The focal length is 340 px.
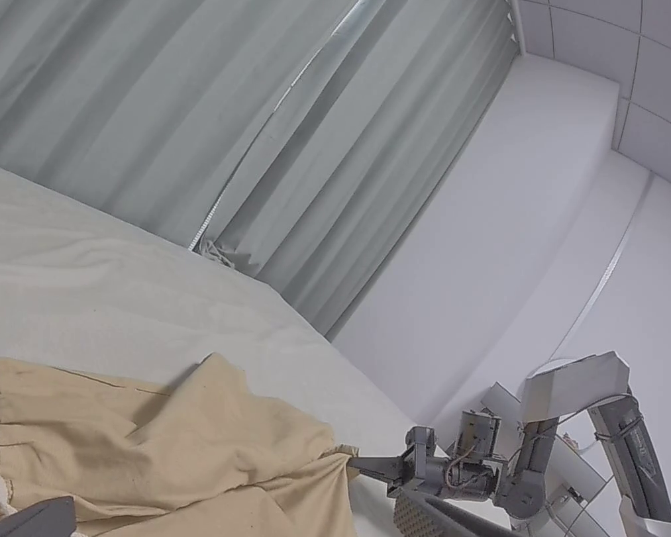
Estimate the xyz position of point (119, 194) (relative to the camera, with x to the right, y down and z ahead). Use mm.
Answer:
(-712, -282, 1019)

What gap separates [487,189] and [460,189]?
18.8 centimetres

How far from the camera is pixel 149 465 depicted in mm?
176

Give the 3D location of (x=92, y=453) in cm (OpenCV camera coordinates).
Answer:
(-14.8, 11.6, 15.8)

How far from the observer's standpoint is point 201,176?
122.2cm

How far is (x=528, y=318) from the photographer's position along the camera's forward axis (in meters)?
2.46

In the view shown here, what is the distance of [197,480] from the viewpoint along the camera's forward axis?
0.21 meters

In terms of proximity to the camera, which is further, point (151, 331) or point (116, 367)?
point (151, 331)

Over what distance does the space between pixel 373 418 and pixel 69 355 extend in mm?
785

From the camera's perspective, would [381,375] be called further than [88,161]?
Yes

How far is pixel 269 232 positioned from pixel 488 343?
1.70 m

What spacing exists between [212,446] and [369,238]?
189.7 cm

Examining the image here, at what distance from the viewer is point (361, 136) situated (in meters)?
1.74

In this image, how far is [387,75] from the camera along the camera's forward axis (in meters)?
1.59

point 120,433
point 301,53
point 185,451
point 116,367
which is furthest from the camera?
point 301,53

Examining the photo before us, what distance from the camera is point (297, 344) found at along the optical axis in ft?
3.44

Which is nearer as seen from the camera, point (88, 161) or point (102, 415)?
point (102, 415)

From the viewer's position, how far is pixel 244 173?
135.1 centimetres

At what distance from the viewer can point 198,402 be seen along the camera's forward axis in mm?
284

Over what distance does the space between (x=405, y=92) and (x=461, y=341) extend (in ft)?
5.14

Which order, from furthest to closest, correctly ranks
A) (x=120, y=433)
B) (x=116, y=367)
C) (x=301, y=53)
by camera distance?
(x=301, y=53), (x=116, y=367), (x=120, y=433)

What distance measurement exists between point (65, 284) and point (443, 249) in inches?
90.95

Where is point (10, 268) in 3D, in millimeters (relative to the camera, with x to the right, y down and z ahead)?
(-423, -18, 326)
